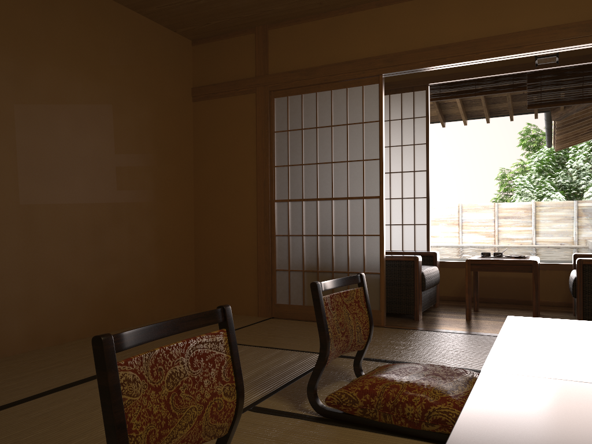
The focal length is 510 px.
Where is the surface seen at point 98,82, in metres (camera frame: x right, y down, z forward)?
(-1.44, -1.10, 3.75)

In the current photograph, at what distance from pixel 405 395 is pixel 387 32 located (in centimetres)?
294

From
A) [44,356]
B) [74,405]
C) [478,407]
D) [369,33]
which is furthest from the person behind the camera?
[369,33]

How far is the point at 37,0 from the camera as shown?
3.31 m

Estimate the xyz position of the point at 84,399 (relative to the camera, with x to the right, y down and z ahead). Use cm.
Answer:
(-95, 76, 231)

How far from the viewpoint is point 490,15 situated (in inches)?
141

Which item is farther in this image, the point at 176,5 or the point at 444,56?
the point at 176,5

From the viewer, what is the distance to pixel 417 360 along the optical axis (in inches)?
116

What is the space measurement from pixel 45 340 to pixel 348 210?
92.6 inches

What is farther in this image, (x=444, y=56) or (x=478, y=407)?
(x=444, y=56)

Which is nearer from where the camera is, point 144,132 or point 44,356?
point 44,356

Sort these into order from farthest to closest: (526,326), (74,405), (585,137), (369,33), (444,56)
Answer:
(585,137)
(369,33)
(444,56)
(74,405)
(526,326)

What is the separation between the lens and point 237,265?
453cm

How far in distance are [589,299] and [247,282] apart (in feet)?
8.70

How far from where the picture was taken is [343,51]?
160 inches

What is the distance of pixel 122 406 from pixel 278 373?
169 centimetres

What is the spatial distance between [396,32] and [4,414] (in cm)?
348

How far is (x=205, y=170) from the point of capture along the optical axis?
468 centimetres

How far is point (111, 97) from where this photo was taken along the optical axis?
12.7 feet

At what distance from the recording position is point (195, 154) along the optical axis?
4727mm

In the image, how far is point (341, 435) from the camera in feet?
6.19

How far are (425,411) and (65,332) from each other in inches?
103

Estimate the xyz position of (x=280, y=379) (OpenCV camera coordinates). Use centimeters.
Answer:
(-8, 75, 259)
